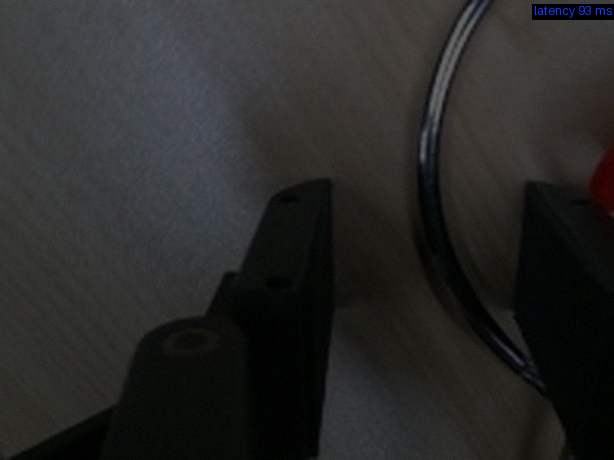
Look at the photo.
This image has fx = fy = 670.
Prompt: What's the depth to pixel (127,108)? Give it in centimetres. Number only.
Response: 10.4

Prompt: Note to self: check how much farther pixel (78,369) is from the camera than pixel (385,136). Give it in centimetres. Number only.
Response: 2.1

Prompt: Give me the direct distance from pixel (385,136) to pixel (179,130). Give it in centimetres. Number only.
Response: 3.2

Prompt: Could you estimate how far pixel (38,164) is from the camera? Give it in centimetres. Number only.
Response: 10.9

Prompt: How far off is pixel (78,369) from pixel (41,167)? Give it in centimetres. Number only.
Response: 3.7

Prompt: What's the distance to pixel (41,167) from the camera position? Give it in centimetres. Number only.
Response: 10.9

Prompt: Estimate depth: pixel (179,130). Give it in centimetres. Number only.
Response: 10.5

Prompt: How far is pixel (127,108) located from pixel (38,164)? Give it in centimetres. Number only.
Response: 1.8

